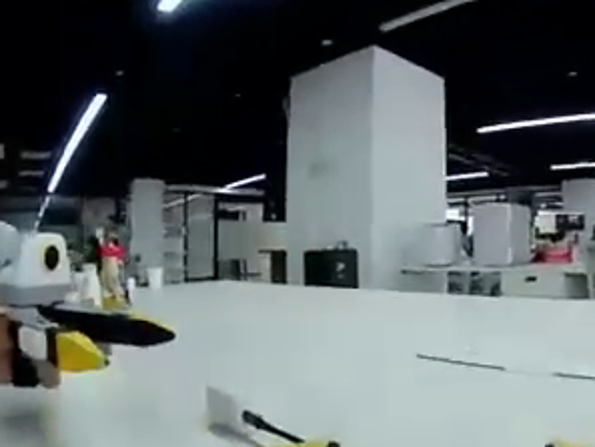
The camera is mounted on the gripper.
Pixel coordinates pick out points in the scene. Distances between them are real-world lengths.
Input: What's the straight distance from the spot at pixel 279,269 over to the spot at pixel 305,73? No need to be exact.
Output: 1.9 m.
Input: Estimate the camera's range to the spot at pixel 549,113. No need to be exact.
Output: 4.1 m.
Input: I want to know how far the spot at pixel 521,185 is from the camera. No need to be exact.
Output: 4.6 m.
Input: What's the distance to the spot at pixel 447,225 from the camera position? No need to be exact.
Output: 2.8 m.
Input: Distance from the spot at pixel 549,113 to the spot at pixel 447,225? No need to be exact.
Output: 2.5 m.
